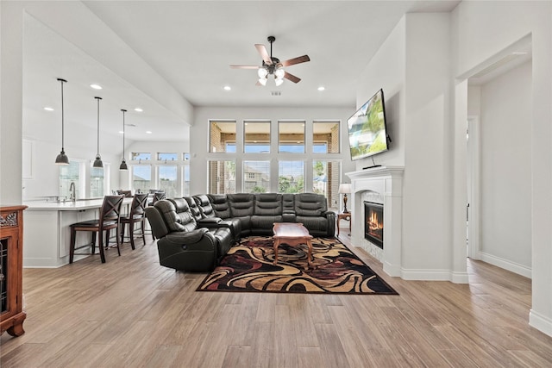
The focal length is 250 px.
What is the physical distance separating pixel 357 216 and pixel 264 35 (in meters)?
3.60

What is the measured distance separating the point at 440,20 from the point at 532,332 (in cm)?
353

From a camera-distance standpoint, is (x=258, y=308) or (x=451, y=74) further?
(x=451, y=74)

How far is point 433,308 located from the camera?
245cm

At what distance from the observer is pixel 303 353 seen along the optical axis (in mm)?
1787

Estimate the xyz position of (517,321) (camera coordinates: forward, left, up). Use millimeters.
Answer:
(2201, -2103, -1200)

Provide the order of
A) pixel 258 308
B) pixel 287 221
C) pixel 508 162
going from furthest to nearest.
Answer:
pixel 287 221 > pixel 508 162 > pixel 258 308

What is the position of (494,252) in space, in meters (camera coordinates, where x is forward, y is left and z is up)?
(3.84, -3.31, -1.03)

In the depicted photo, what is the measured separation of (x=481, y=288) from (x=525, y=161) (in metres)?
1.88

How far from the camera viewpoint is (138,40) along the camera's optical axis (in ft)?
12.4

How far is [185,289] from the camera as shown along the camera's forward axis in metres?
2.93

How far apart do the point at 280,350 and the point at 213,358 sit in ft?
1.55

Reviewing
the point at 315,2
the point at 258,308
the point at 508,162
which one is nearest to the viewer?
the point at 258,308

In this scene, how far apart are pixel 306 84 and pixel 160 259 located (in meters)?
4.35

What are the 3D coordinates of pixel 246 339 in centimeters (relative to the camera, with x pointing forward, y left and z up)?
(195, 23, -120)

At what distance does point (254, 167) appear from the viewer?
7.25 metres

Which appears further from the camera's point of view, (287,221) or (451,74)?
(287,221)

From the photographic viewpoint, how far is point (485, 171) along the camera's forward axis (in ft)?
13.2

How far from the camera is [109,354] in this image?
1.78 meters

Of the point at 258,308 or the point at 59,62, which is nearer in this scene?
the point at 258,308

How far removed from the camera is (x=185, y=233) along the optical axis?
139 inches

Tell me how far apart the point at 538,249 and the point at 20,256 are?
4.24 metres

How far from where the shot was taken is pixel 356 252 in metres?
4.50
